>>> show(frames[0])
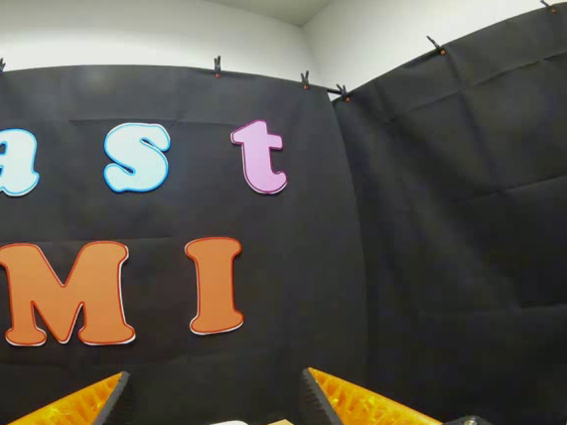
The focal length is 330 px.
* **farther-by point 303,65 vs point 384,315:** 95 cm
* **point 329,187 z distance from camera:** 112 cm
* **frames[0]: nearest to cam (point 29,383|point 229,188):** point 29,383
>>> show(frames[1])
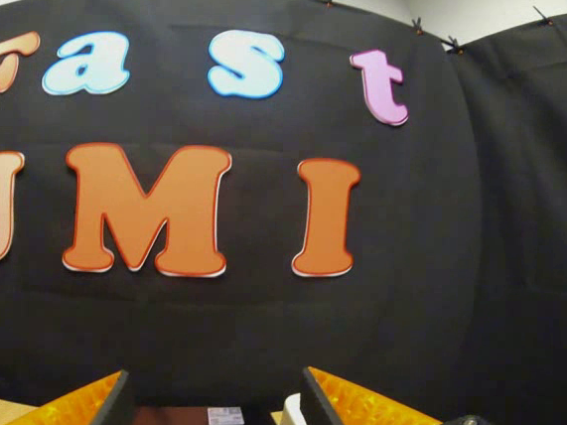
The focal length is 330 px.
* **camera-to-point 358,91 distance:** 80 cm
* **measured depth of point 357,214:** 76 cm
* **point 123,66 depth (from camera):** 63 cm
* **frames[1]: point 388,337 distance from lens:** 77 cm
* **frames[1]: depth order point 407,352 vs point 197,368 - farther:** point 407,352
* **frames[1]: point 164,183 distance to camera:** 63 cm
